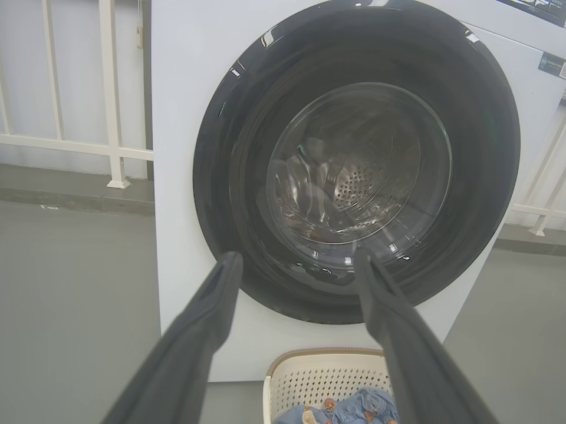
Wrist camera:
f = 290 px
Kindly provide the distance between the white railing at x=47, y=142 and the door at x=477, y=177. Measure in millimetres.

1349 millimetres

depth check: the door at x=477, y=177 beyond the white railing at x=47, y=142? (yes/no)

no

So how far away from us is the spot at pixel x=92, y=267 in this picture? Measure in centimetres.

87.8 centimetres

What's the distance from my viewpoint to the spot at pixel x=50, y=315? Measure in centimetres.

70.9 centimetres

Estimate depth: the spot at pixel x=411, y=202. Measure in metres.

0.488 metres

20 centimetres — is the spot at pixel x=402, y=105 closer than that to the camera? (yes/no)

no

